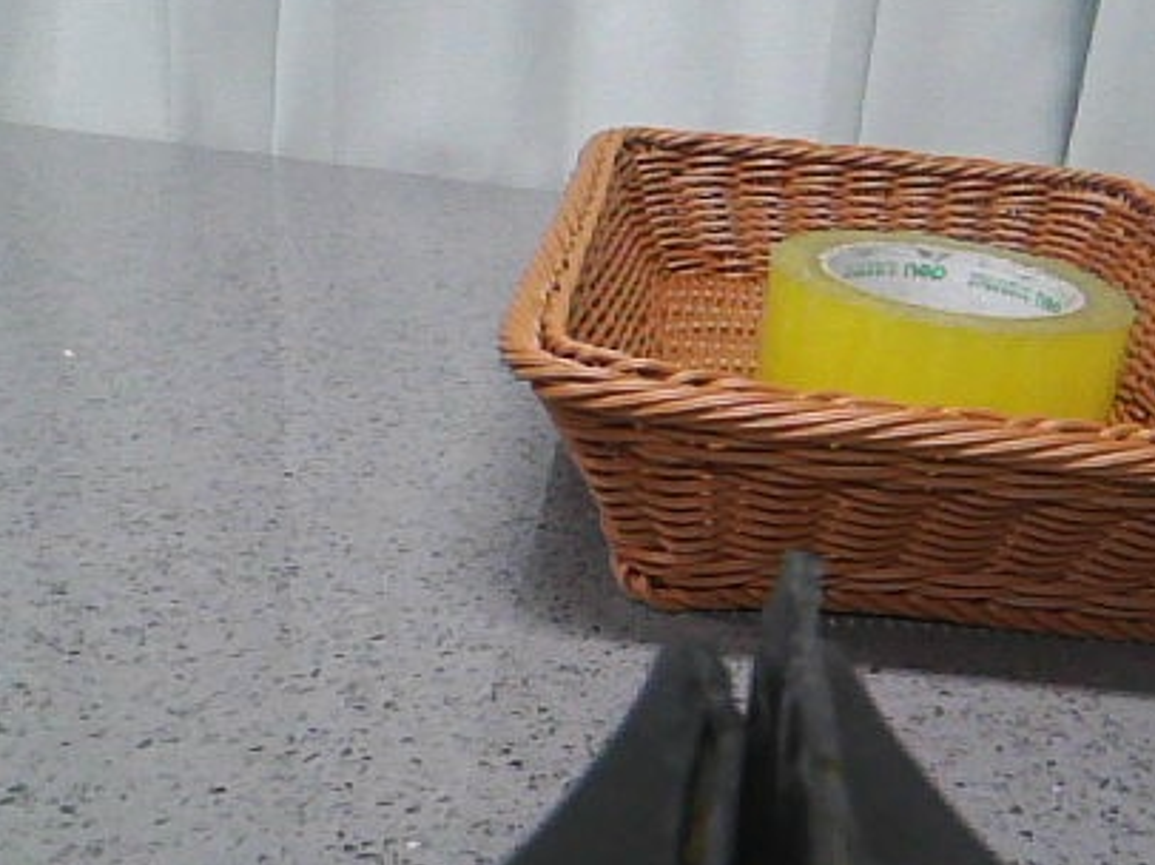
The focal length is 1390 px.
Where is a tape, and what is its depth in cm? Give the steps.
Position in the image: (945, 322)
Edges: (767, 298), (1125, 348)
Apparent size = √((1125 - 767)² + (348 - 298)²) = 361 px
True size ≈ 10.4 cm
Distance = focal length × true size / apparent size = 1390 × 10.4 / 361 = 40.0 cm
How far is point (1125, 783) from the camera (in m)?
0.296
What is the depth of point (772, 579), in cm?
33.2
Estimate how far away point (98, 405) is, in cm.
41.9
